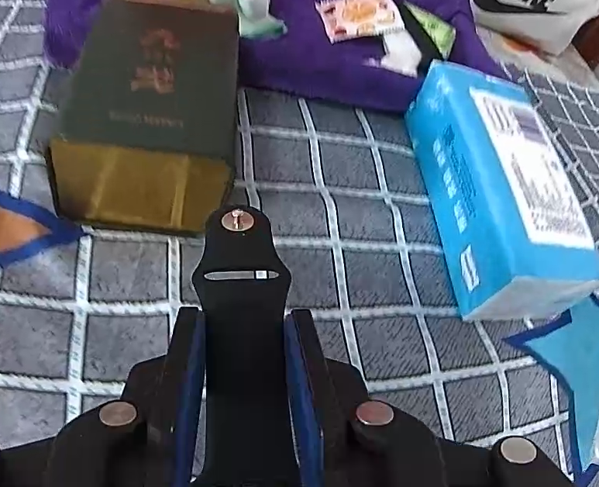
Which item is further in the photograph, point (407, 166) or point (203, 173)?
point (407, 166)

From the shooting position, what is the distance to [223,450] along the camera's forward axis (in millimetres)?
111

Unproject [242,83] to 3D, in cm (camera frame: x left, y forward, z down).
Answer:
(3.6, 29.7, -10.4)

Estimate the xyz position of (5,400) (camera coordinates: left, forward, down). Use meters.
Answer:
(0.117, 0.160, 0.067)

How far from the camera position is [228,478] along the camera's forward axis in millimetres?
108

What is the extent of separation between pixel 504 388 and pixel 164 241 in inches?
7.91

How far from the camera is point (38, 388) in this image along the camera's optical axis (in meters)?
0.168

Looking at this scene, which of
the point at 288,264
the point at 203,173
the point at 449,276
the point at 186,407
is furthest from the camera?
the point at 449,276

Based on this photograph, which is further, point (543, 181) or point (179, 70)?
point (543, 181)

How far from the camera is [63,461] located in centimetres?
6.0

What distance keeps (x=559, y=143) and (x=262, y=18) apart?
0.296 meters

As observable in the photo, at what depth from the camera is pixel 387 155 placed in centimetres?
31.0

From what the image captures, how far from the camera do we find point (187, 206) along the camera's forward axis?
213mm

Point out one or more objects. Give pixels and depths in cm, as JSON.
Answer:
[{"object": "grey checked bedcover", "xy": [96, 329], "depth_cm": 19.2}, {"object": "dark green tin", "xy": [150, 97], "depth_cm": 18.9}, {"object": "black rubbery strap", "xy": [242, 284], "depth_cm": 12.8}]

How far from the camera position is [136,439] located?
72mm

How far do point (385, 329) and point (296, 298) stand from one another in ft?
0.164

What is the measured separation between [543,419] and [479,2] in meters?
0.437

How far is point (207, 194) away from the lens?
20.4 centimetres
